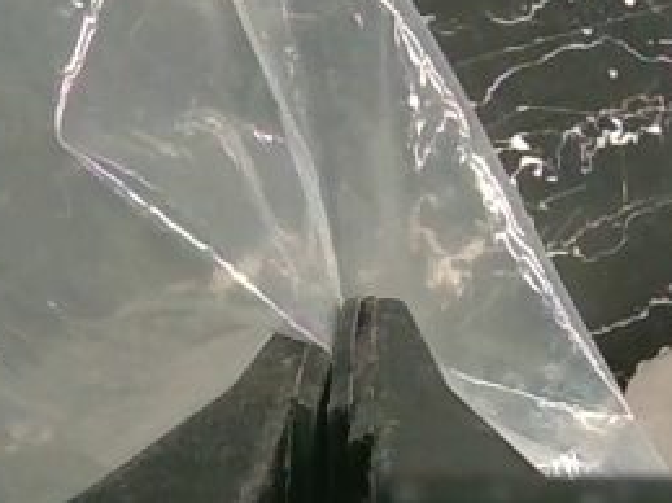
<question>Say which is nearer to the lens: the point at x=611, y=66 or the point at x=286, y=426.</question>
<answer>the point at x=286, y=426</answer>
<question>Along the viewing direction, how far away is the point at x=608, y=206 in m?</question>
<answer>0.563m</answer>
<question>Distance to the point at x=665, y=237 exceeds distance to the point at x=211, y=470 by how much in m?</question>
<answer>0.480m</answer>
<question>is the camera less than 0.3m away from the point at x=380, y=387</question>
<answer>yes</answer>
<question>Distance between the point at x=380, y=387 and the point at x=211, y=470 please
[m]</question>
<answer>0.024m</answer>
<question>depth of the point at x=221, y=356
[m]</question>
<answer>0.198m</answer>
